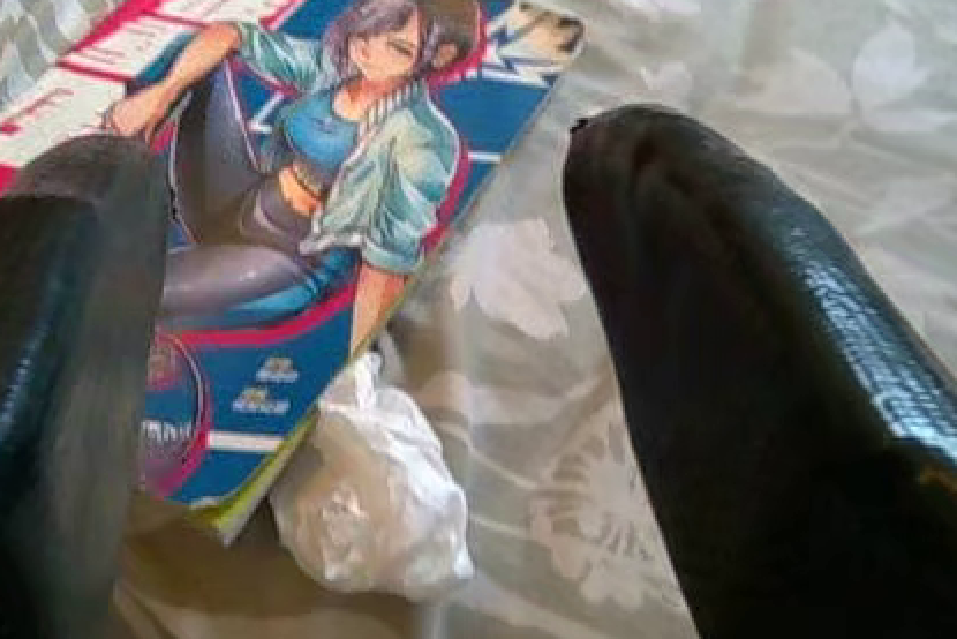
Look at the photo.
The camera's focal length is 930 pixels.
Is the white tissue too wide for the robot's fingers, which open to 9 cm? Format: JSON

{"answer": false}

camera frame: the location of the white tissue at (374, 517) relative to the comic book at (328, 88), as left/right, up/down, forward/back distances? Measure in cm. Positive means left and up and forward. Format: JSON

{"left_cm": -1.4, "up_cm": -12.1, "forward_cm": -7.7}

